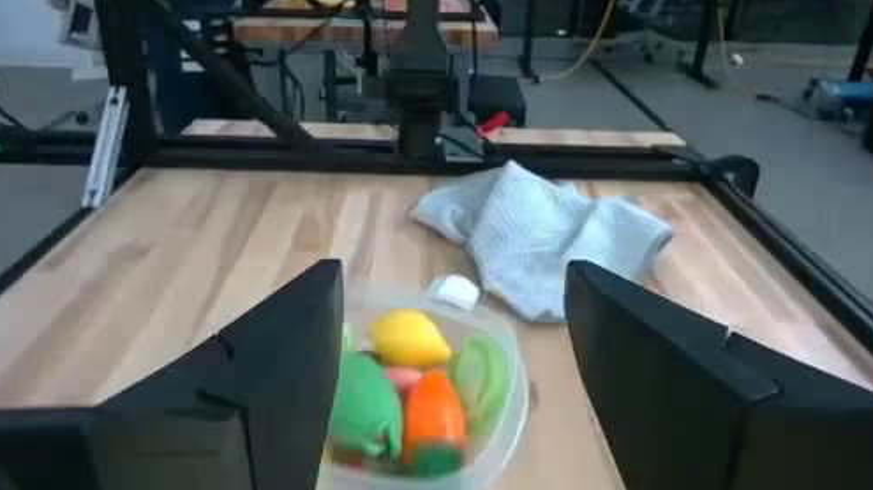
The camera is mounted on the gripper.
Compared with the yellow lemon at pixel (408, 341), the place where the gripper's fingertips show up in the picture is higher.
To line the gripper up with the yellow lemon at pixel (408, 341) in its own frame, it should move 2 centimetres to the left and 19 centimetres down.
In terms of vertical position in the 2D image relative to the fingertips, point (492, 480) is further down.
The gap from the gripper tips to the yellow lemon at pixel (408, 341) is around 31 centimetres.
